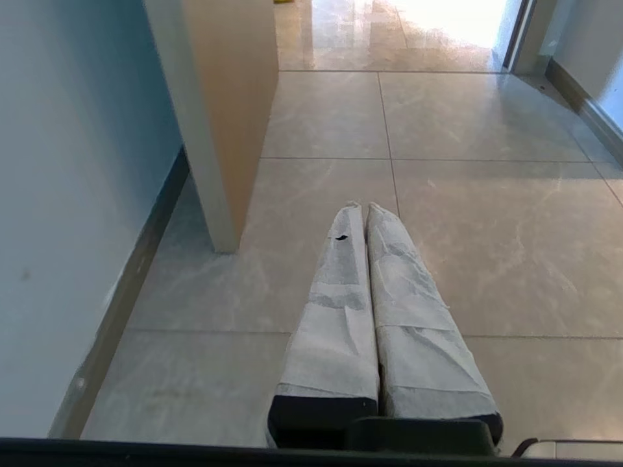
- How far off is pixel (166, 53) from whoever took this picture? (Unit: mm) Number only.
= 674
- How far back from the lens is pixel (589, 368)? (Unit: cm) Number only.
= 78.2
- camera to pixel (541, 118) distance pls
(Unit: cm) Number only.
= 143.5
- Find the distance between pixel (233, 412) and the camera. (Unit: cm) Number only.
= 74.2
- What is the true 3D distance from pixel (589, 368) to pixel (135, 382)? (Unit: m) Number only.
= 0.855
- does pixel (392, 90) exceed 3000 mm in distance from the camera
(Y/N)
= N
